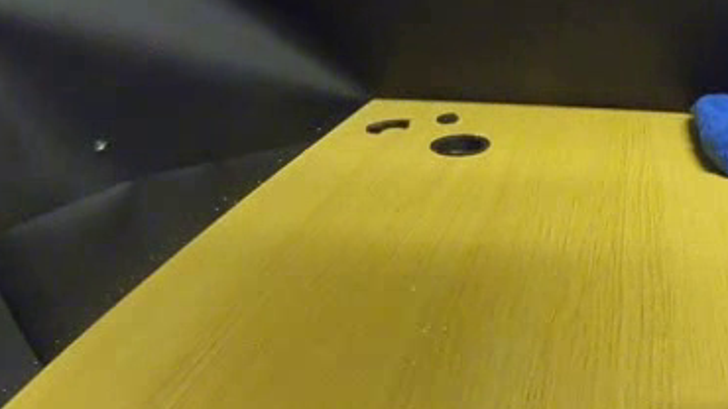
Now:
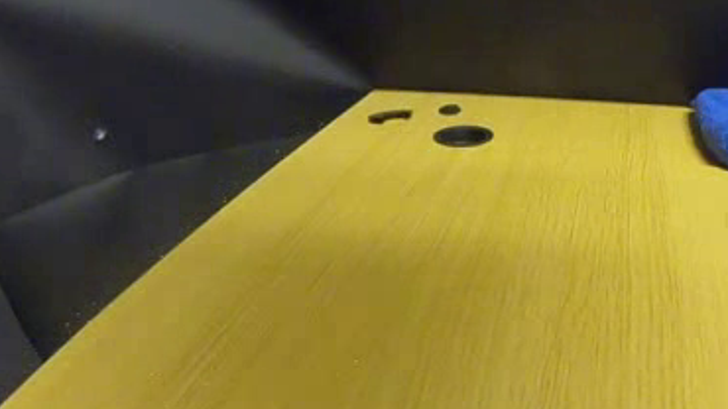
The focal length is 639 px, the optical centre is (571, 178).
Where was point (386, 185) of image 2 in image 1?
[382, 194]
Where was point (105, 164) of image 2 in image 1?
[106, 174]
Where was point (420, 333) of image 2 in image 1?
[407, 345]
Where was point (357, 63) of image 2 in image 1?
[355, 73]
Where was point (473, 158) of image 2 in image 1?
[469, 166]
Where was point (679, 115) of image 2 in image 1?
[678, 121]
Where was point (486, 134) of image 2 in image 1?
[484, 143]
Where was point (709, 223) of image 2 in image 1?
[705, 230]
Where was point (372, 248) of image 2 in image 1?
[364, 259]
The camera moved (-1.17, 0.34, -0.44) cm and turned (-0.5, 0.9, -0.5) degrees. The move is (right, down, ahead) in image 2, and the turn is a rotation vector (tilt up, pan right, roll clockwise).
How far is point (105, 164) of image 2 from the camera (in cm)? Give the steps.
Same point in image 1: (106, 174)
Lens distortion: too large to triangulate
Depth ≈ 57.1 cm
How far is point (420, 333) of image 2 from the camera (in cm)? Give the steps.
Same point in image 1: (407, 345)
Lens distortion: too large to triangulate
Depth ≈ 31.6 cm
